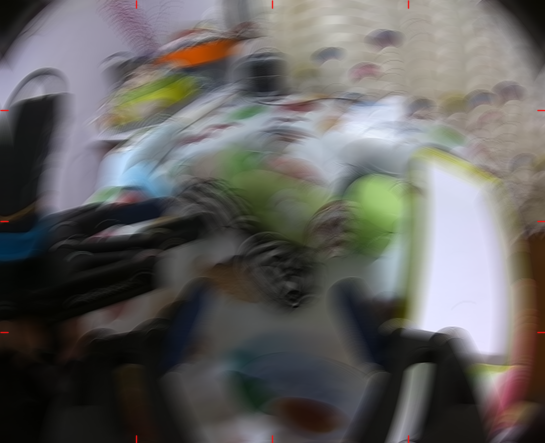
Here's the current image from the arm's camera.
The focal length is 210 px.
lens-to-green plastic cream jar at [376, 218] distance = 14.3 cm
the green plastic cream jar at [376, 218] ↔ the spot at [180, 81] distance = 76.7 cm
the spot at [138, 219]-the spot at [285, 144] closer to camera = the spot at [138, 219]
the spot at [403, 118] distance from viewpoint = 19.1 cm
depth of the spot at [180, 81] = 55.2 cm
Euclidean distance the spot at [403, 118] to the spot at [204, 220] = 25.0 cm
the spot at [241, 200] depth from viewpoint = 19.4 cm
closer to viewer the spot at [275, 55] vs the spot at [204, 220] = the spot at [204, 220]
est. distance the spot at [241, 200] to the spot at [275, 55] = 49.5 cm
